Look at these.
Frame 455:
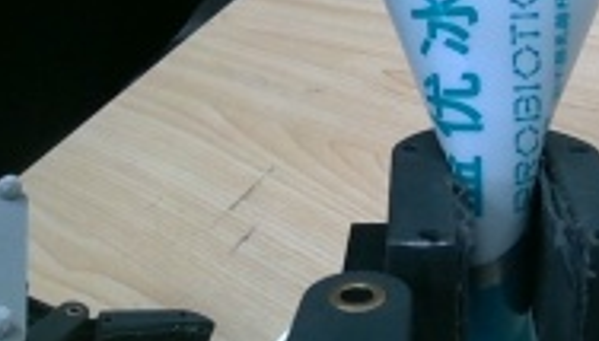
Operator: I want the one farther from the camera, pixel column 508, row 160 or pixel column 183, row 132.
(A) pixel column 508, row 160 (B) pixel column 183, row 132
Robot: (B)
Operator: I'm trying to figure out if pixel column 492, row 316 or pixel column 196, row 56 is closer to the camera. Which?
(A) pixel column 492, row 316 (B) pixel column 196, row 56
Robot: (A)
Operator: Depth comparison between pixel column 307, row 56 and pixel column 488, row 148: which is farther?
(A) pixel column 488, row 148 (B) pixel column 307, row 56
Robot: (B)
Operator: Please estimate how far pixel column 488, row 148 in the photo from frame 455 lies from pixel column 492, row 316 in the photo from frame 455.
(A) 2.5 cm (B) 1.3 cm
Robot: (A)
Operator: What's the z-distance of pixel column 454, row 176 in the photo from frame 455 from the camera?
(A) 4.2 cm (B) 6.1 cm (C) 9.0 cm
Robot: (C)
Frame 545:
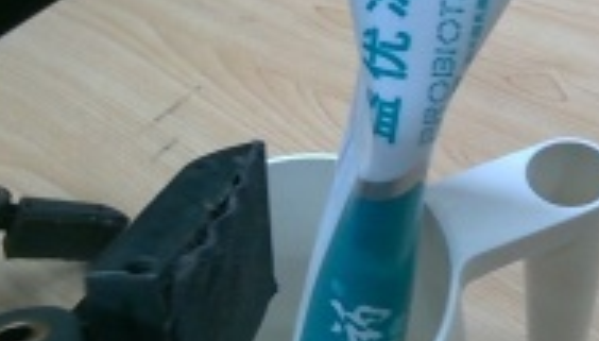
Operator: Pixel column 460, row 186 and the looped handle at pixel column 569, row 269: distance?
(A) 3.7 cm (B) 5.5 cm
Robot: (A)
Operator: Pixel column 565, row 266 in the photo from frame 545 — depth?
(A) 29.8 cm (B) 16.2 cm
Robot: (B)
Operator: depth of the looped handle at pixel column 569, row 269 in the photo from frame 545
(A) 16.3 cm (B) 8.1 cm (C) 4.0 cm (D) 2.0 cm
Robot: (A)
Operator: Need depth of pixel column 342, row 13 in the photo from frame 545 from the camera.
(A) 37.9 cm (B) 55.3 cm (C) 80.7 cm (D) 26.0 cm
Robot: (A)
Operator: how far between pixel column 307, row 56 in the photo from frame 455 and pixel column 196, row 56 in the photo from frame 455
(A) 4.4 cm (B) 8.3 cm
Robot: (B)
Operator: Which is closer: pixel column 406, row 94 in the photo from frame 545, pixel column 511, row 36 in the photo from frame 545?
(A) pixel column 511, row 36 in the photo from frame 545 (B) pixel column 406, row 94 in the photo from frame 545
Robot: (B)
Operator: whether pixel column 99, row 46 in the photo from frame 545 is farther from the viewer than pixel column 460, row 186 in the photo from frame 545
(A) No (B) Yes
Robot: (B)
